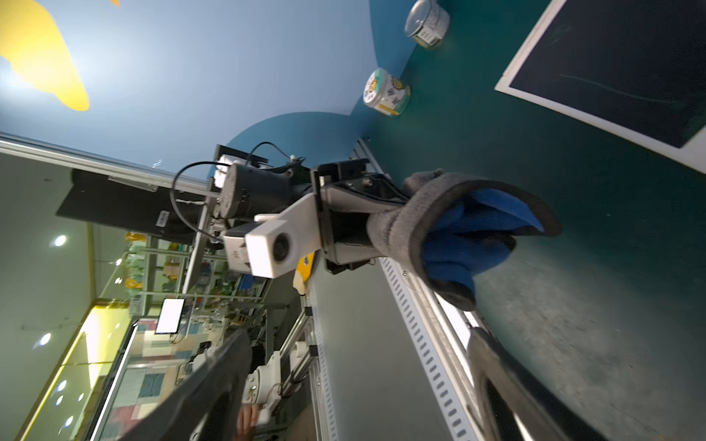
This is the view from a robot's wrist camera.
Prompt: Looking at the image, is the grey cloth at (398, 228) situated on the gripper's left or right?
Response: My answer: right.

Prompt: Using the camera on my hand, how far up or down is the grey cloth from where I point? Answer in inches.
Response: About 0.3 in up.

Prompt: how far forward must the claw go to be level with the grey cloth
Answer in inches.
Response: Close to 2.8 in.

